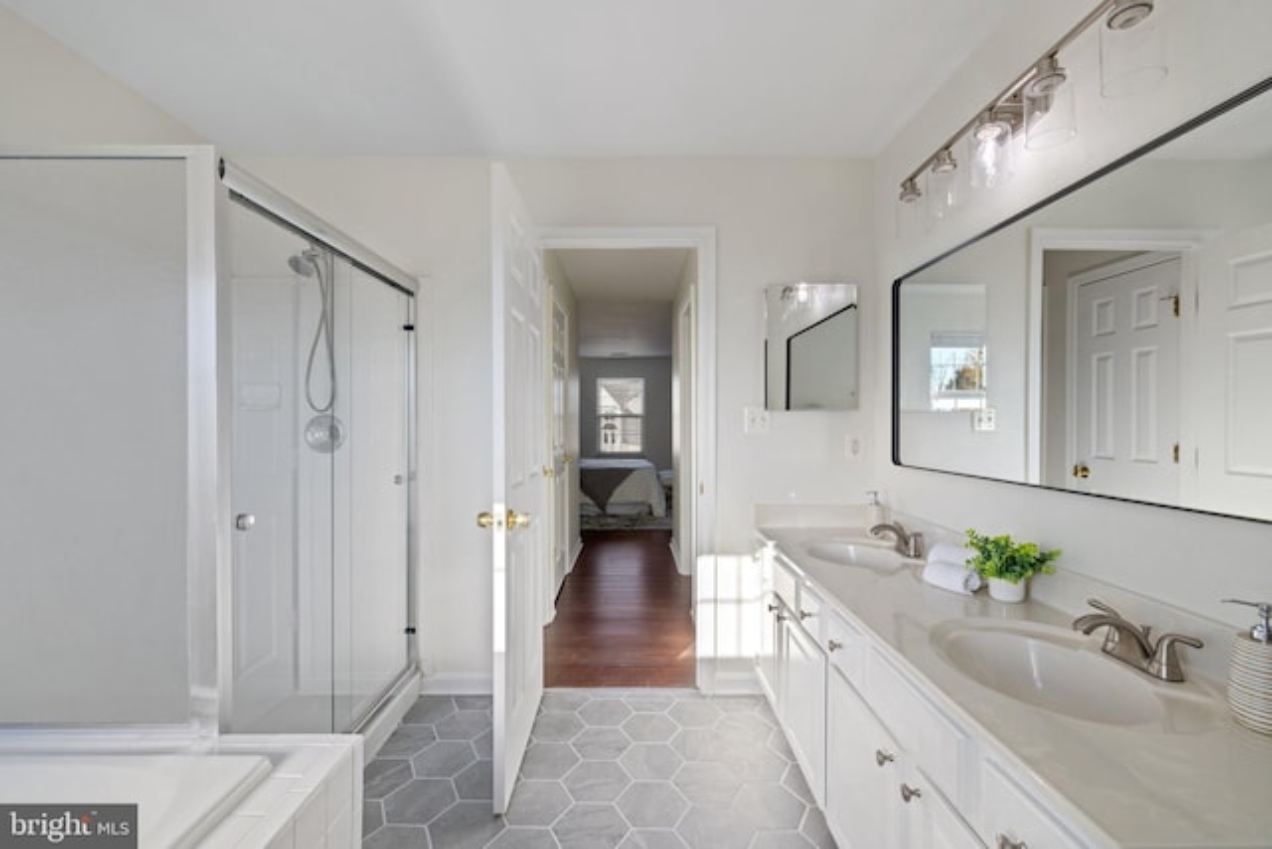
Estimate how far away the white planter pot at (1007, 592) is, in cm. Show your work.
Edges: (987, 589), (1028, 590)
Real span ~ 10.9 cm
Span in pixels = sqrt((1028 - 987)**2 + (590 - 589)**2) = 41 px
Focal length ~ 530 px
Distance from the camera = focal length * real span / span in pixels = 530 * 10.9 / 41 = 140.9 cm
